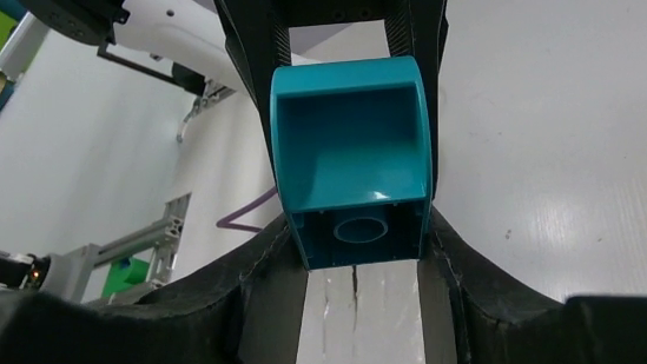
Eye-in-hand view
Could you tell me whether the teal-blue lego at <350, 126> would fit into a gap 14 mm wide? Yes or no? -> no
